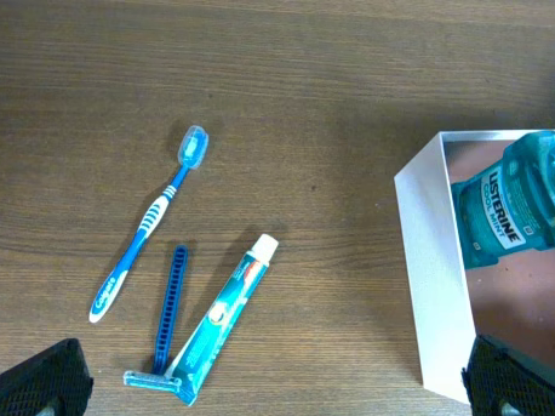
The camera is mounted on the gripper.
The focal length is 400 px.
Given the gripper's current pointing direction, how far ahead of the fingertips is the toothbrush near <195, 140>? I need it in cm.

About 27.1 centimeters, forward only.

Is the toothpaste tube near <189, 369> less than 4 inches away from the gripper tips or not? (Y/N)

N

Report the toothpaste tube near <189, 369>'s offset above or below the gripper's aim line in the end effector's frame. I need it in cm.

The up/down offset of the toothpaste tube near <189, 369> from the tool axis, in the gripper's frame, is 16.7 centimeters down.

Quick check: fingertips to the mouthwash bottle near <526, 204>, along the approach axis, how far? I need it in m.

Roughly 0.155 meters.

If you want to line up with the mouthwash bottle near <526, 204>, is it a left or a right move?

Pretty sure it's right.

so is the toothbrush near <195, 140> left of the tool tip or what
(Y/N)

Y

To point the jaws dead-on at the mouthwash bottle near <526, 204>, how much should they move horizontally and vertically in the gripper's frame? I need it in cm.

Go 15.6 centimeters to the right and 2.8 centimeters down.

